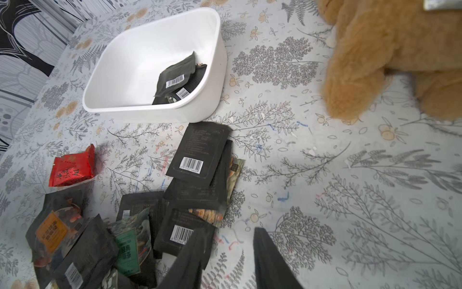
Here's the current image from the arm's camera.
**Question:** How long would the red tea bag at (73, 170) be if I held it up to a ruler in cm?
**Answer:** 8.6

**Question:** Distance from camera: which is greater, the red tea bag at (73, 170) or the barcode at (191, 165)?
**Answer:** red tea bag

